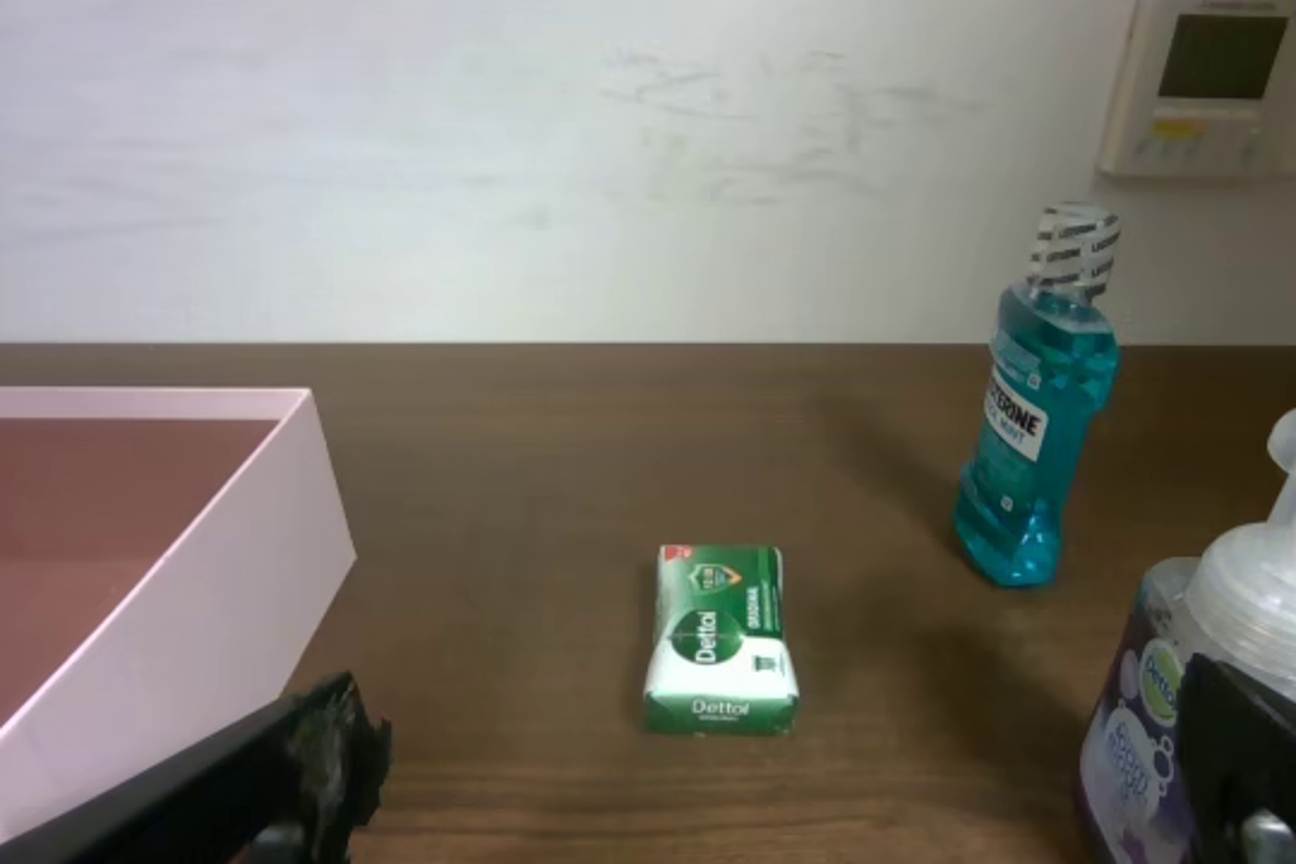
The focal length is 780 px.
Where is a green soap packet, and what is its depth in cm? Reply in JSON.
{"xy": [718, 687], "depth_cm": 28.5}
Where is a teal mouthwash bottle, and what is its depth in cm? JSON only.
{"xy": [1054, 344], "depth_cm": 32.8}
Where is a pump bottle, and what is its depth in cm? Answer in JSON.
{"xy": [1280, 608], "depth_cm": 19.2}
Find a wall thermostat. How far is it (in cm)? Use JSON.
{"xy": [1232, 85], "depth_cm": 56.0}
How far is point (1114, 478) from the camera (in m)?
0.477
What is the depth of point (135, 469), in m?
0.344
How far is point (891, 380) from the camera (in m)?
0.587
